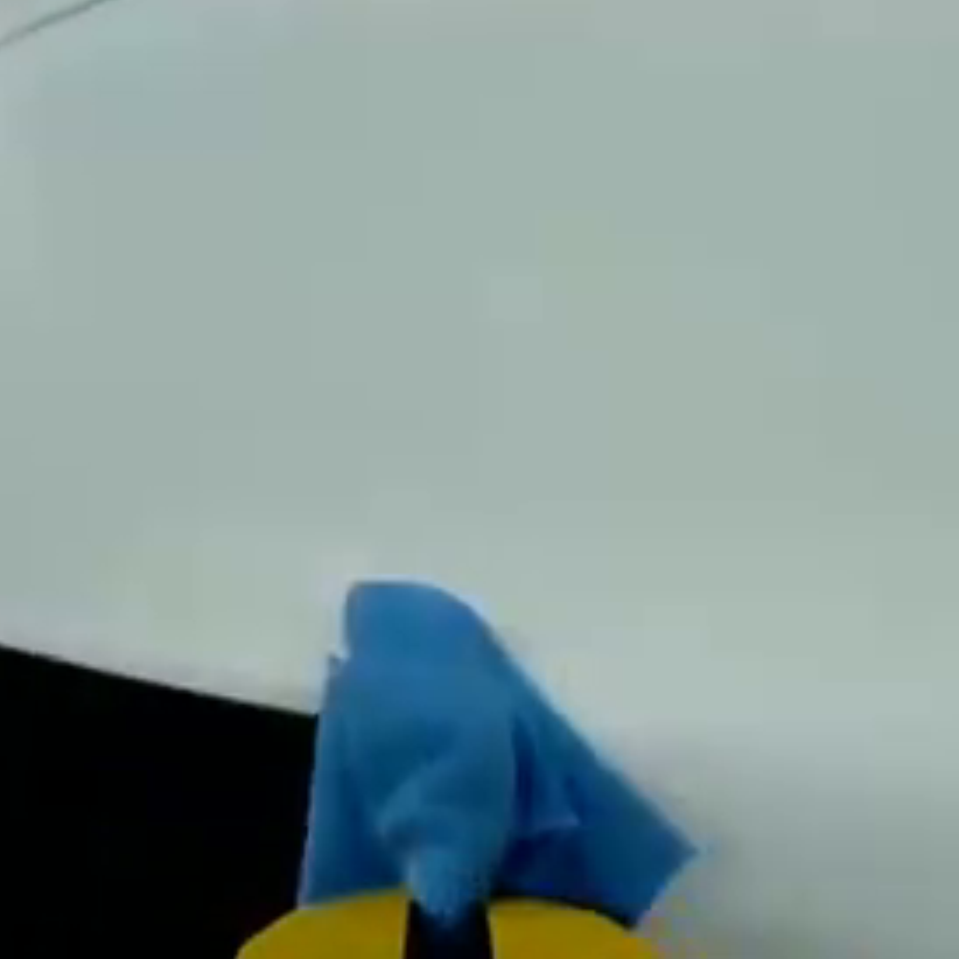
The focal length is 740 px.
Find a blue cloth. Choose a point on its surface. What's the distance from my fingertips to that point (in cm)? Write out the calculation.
Where the fingertips would meet: at (474, 862), depth ≈ 12.8 cm
Blue cloth: at (460, 792), depth ≈ 10.4 cm
Forward = object depth - fingertip depth = 10.4 - 12.8 = -2.4 cm
Right of the fingertips ≈ -0.4 cm
Down from the fingertips ≈ -2.2 cm
Distance = sqrt(forward^2 + right^2 + down^2) = sqrt((-2.4)^2 + (-0.4)^2 + (-2.2)^2) = 3.3 cm
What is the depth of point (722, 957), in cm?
11.6
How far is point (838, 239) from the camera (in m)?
0.143
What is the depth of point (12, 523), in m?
0.185
